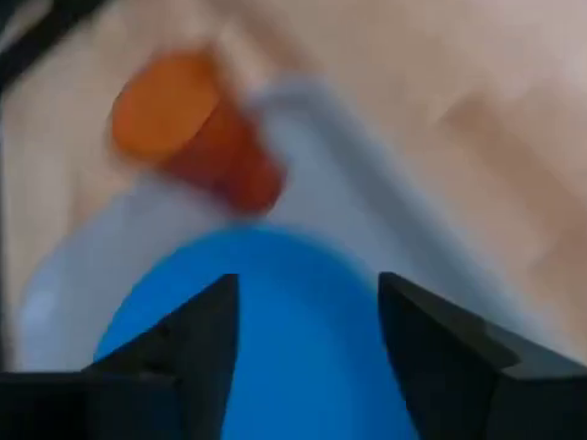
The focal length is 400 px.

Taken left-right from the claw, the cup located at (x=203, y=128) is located 5.1 cm left.
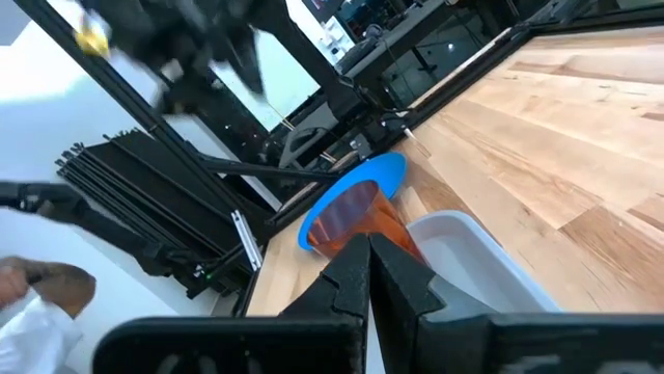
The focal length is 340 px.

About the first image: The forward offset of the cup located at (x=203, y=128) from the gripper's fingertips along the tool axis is 12.7 cm.
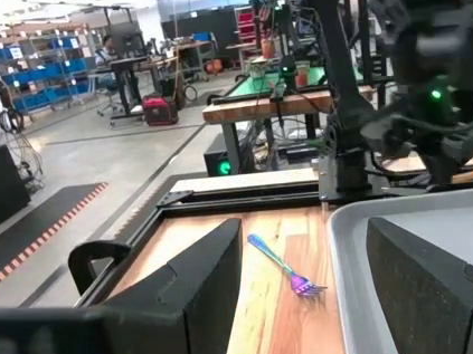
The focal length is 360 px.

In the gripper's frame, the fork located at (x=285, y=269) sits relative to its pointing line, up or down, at 24.8 cm down.
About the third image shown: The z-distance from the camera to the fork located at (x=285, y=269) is 51.1 cm.
